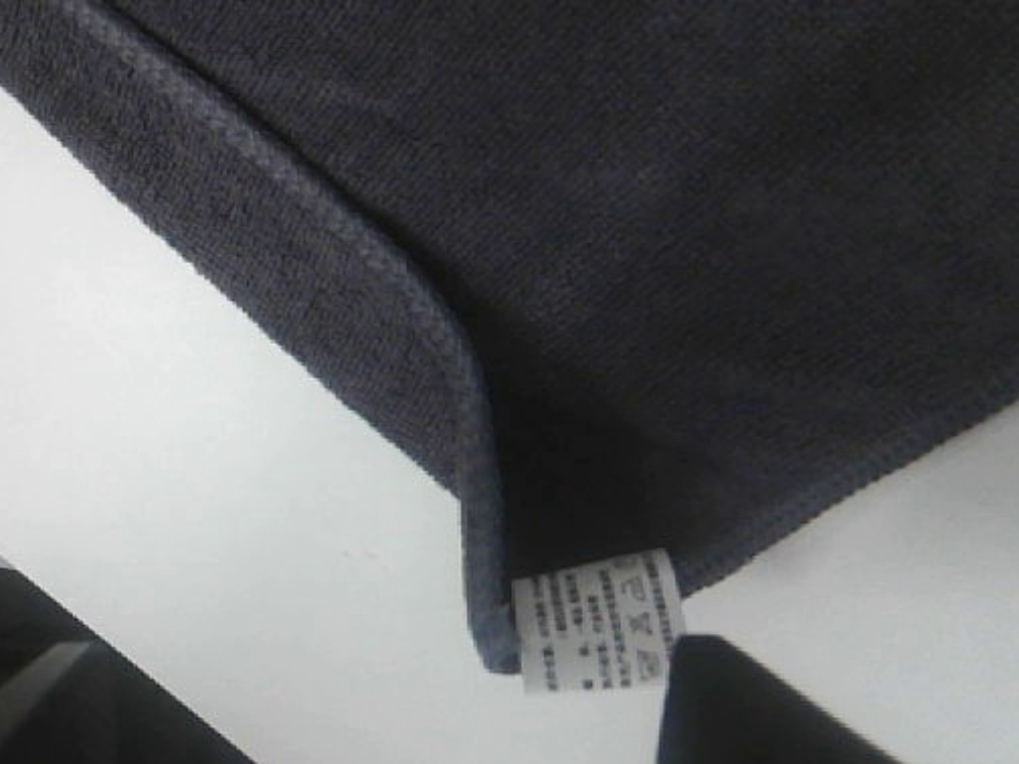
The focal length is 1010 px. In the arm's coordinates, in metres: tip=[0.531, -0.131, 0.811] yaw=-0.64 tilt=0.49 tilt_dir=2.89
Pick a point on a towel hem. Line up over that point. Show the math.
Towel hem: pixel (356, 288)
Going straight down, the gripper lands at: (526, 488)
Error right in the picture ≈ -0.035 m
Error up in the picture ≈ 0.025 m
Picture right, in the arm's axes = (cos(yaw), sin(yaw)) = (cos(-0.64), sin(-0.64)) = (0.802, -0.597)
Picture up, in the arm's axes = (-sin(yaw), cos(yaw)) = (0.597, 0.802)
Move = error right × picture right + error up × picture up = -0.035 × (0.802, -0.597) + 0.025 × (0.597, 0.802) = (-0.013, 0.041) m
Target = tip + move = (0.531, -0.131) + (-0.013, 0.041) = (0.518, -0.090) m
Length of the move = √((-0.013)² + 0.041²) = 0.043 m
Already lined up (within 0.02 m)? 0.043 ≥ 0.02, so no
